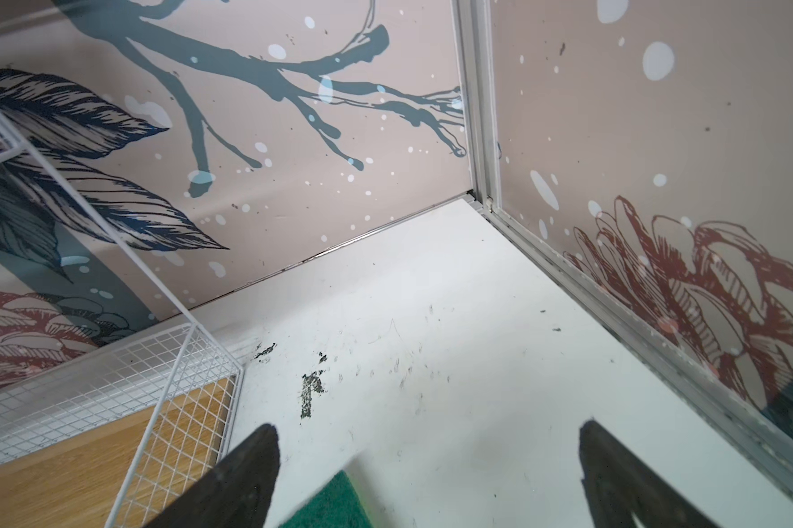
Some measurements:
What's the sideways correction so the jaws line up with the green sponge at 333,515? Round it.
Left 0.06 m
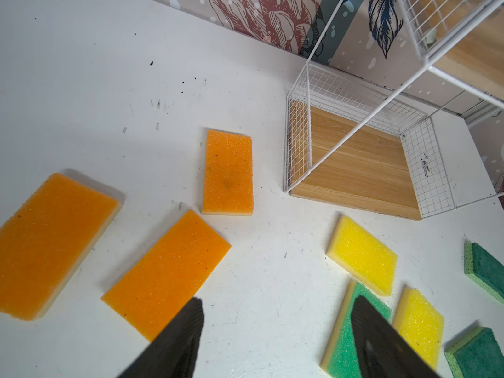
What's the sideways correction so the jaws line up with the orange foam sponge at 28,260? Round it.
Left 0.23 m
